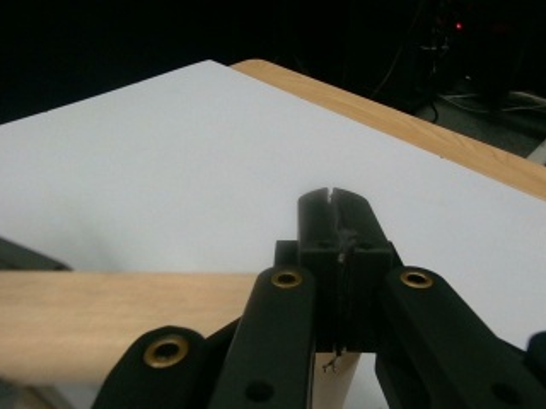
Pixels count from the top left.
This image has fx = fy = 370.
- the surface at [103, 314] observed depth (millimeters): 92
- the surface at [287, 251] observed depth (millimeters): 92
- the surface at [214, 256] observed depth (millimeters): 285
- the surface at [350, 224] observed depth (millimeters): 90
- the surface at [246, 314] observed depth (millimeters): 65
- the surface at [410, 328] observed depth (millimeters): 61
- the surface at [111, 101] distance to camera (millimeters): 487
